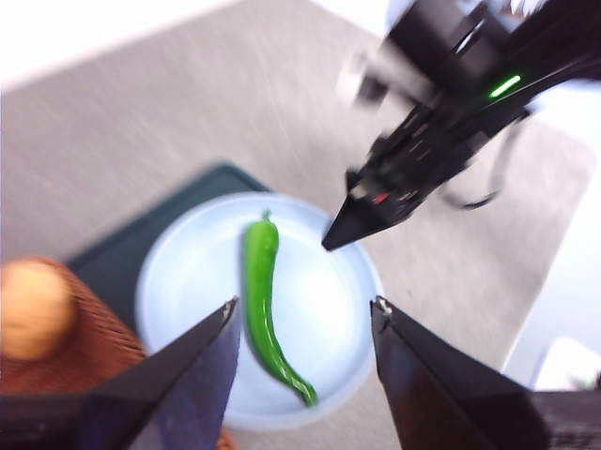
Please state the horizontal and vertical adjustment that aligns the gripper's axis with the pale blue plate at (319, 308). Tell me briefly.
The gripper should go 1.3 cm right and 16.2 cm down.
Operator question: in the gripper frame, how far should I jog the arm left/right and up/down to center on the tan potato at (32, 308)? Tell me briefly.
You'd move 23.2 cm left and 12.1 cm down.
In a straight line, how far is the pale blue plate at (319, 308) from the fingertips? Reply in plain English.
Distance from the fingertips to the pale blue plate at (319, 308): 31.1 cm.
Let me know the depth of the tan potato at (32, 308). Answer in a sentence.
The range from the camera to the tan potato at (32, 308) is 36.2 cm.
